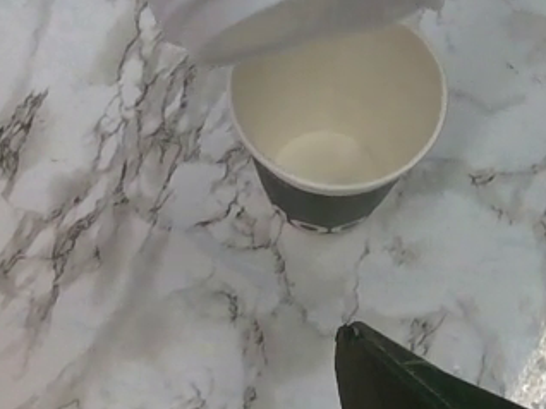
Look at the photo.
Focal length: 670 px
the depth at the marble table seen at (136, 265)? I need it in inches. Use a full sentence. The distance between the camera and the marble table seen at (136, 265) comes out to 14.8in.
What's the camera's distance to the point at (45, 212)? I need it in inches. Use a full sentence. The point at (45, 212) has a depth from the camera of 15.3in.
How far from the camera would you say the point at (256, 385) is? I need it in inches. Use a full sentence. Judging by eye, the point at (256, 385) is 13.9in from the camera.
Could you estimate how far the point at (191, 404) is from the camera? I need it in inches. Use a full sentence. The z-distance from the camera to the point at (191, 404) is 13.8in.
